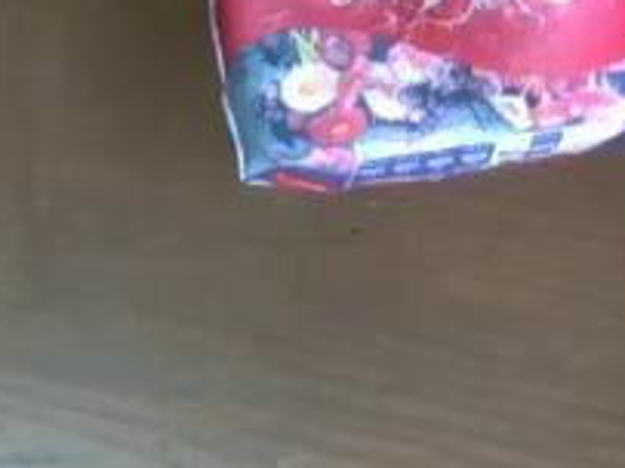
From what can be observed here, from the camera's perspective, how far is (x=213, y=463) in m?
0.332

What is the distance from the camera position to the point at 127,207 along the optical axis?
331 millimetres

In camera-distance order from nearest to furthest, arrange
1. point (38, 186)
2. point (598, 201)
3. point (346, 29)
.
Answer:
point (346, 29) → point (38, 186) → point (598, 201)

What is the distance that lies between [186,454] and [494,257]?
12.0 centimetres

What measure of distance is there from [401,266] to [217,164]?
69 mm

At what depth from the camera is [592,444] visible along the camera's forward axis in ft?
1.158

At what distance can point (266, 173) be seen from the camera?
0.990 feet

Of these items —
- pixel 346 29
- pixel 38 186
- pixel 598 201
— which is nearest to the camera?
pixel 346 29

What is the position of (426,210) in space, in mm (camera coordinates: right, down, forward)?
(35, -7, 347)

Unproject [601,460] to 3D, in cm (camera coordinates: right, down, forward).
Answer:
(9.3, 7.6, 35.3)

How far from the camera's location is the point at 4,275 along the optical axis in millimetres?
323

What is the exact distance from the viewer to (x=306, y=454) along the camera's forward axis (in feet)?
1.106

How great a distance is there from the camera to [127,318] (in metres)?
0.329

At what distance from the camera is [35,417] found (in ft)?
1.058

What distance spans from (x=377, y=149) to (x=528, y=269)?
8.7 centimetres

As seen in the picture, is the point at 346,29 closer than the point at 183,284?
Yes

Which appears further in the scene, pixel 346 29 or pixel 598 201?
pixel 598 201

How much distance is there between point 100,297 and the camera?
328mm

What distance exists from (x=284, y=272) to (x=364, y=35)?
0.284 ft

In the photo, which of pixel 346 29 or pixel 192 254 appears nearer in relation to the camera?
pixel 346 29

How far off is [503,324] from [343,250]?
58 mm

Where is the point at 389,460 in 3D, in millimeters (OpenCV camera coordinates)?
(24, 76, 342)

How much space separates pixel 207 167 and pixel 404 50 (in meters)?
0.080
